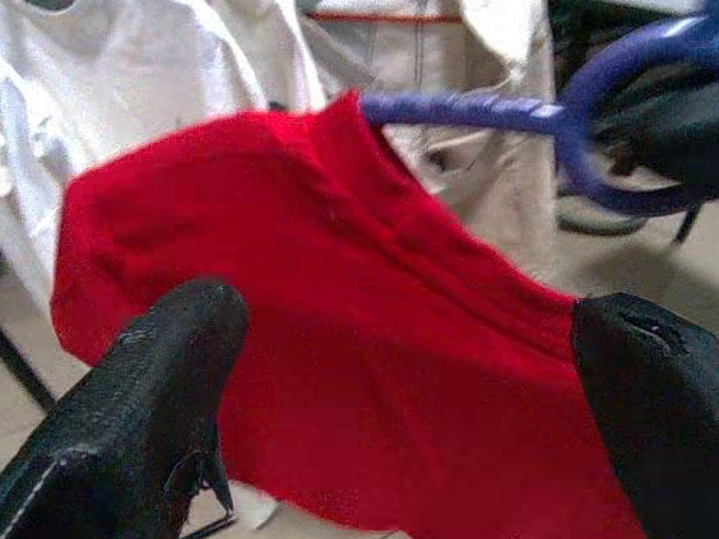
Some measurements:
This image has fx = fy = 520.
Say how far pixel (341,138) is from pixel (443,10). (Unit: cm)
Approximately 51.3 cm
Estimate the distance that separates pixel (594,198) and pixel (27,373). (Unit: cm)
Approximately 67.9 cm
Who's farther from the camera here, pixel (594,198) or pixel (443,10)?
Pixel (443,10)
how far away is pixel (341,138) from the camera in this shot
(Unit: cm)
Approximately 12.7 cm
